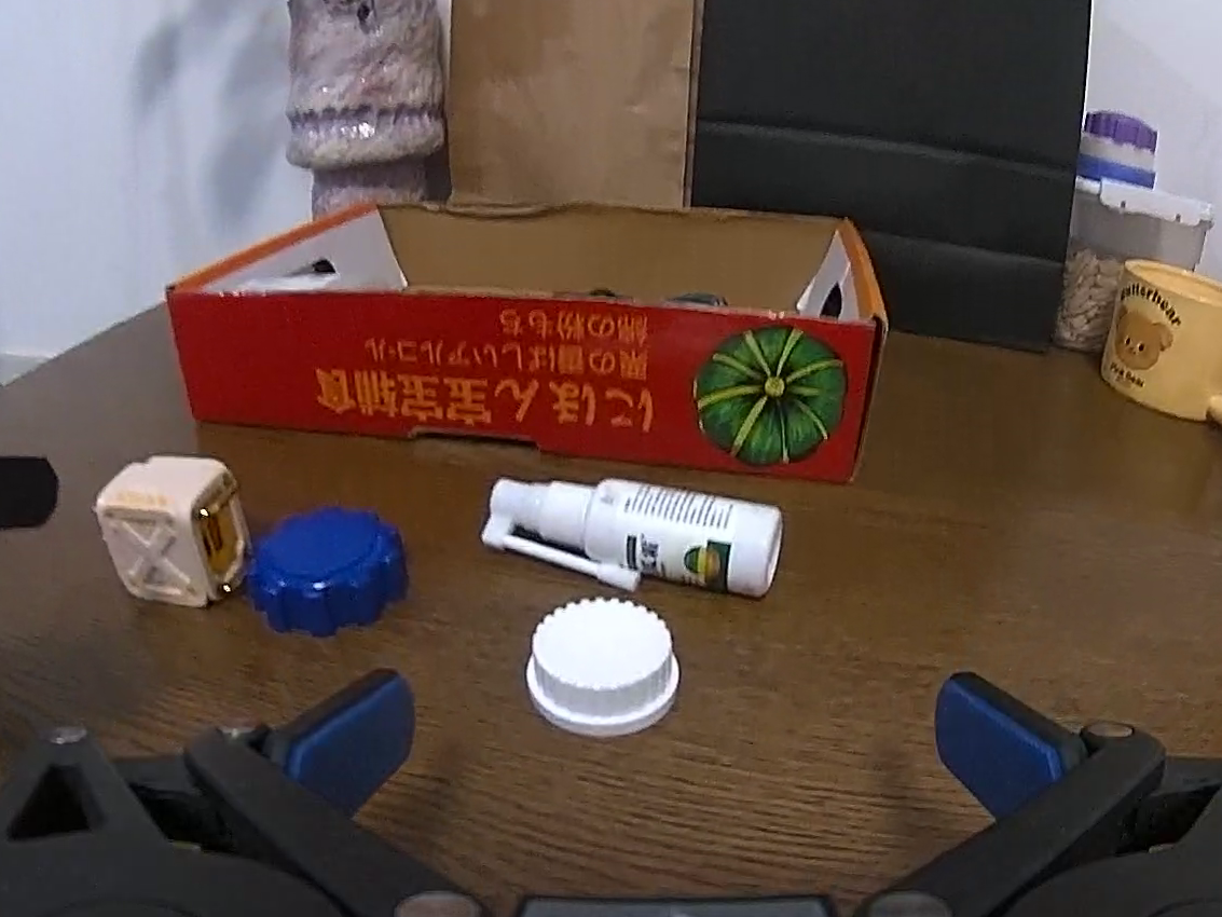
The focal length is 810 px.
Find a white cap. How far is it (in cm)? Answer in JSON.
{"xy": [600, 676], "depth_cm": 20.2}
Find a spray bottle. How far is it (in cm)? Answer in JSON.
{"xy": [618, 530], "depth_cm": 25.3}
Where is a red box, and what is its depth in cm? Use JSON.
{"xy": [372, 320], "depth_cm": 31.4}
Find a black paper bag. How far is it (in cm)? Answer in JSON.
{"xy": [893, 57], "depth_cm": 44.6}
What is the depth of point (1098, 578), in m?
0.27
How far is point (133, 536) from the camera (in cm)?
22.0
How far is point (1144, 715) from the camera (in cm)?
21.0
